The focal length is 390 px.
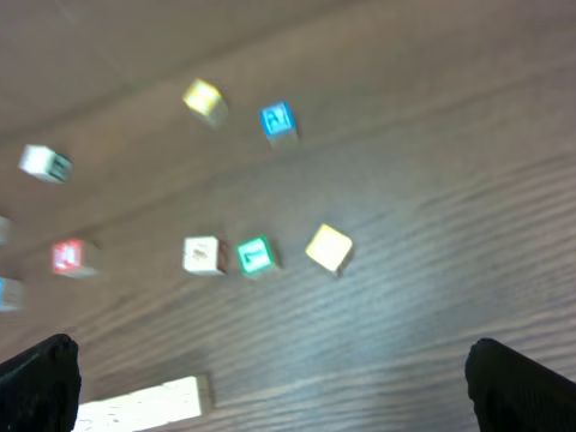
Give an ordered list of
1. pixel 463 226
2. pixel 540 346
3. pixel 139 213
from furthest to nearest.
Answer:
pixel 139 213 → pixel 463 226 → pixel 540 346

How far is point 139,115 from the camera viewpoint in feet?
1.524

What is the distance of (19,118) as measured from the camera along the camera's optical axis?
478 millimetres

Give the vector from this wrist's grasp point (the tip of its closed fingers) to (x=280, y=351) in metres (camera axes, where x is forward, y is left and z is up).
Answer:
(0.251, 0.005, -0.086)

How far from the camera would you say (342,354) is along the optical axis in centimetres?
33.5

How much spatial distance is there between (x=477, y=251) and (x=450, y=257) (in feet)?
0.074

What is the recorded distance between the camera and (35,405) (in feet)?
0.256

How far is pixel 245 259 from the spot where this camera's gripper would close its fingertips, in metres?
0.255

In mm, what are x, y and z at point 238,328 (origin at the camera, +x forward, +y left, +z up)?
(361, 46, -104)

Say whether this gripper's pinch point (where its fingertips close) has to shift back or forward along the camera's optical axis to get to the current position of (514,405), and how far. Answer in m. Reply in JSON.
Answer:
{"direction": "back", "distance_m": 0.017}

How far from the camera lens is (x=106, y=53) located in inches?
16.64

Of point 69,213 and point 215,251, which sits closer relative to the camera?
point 215,251

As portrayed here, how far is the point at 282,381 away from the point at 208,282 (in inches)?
4.55

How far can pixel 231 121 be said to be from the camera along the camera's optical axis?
43.3cm

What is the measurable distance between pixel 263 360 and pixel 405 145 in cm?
24.2

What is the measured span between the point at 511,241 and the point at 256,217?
0.231 m

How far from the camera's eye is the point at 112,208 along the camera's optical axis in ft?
1.417

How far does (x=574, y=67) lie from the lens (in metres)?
0.369

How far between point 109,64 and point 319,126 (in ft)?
0.825

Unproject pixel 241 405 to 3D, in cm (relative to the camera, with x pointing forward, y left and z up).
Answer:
(33.9, 4.0, -16.5)

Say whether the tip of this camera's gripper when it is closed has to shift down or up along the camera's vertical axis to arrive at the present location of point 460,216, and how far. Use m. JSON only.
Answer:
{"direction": "up", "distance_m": 0.034}

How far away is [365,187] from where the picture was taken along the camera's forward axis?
376 millimetres

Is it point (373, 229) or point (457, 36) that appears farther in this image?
point (457, 36)

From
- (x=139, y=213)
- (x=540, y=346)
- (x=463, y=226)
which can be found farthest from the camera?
(x=139, y=213)

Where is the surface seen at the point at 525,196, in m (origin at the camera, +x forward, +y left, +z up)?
(0.343, -0.208, 0.017)

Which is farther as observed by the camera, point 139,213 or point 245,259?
point 139,213

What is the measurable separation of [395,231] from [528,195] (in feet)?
0.388
